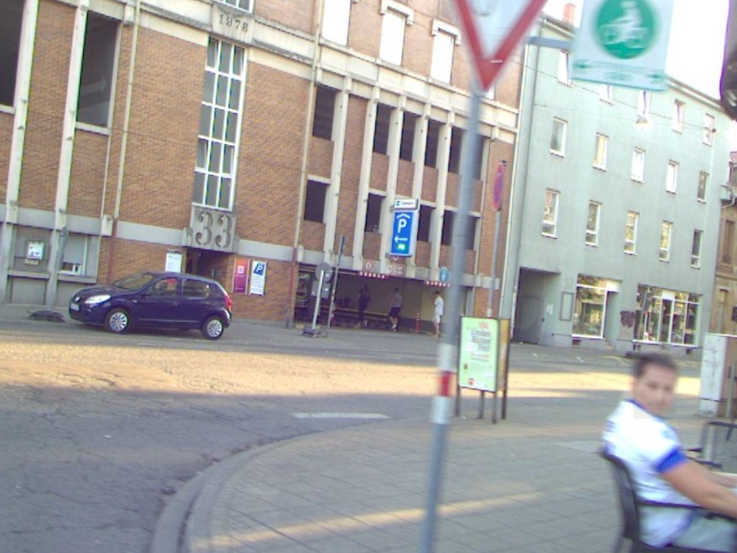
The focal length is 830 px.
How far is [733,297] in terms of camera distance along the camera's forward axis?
158 ft

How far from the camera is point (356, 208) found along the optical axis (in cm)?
2933

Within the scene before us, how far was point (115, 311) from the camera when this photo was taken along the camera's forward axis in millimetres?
19024

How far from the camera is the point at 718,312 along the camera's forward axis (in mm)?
47221

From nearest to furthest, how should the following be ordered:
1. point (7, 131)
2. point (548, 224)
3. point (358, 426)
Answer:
point (358, 426)
point (7, 131)
point (548, 224)

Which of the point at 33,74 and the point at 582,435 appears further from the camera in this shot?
the point at 33,74

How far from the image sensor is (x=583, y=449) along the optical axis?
29.0 feet

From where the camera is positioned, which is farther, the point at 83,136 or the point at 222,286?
the point at 222,286

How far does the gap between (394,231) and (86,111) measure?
438 inches

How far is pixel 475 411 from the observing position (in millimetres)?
12044

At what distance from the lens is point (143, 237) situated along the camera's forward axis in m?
23.8

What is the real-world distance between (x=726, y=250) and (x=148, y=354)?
4174cm

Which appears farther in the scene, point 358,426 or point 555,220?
point 555,220

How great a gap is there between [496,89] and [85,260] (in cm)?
2157

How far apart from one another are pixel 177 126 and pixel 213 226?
120 inches

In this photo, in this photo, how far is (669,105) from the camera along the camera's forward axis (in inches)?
136

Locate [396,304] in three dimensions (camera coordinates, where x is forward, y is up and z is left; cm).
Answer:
(3398, -113, -114)

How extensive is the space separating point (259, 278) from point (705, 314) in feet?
96.4

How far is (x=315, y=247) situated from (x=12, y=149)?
10385 millimetres

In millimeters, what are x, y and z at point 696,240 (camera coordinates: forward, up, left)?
(45098, 1809, -17588)

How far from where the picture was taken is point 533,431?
32.4ft

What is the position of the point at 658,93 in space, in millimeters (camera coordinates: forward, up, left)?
(3412, 713, -1173)

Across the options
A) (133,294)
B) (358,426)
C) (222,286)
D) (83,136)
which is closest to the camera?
(358,426)
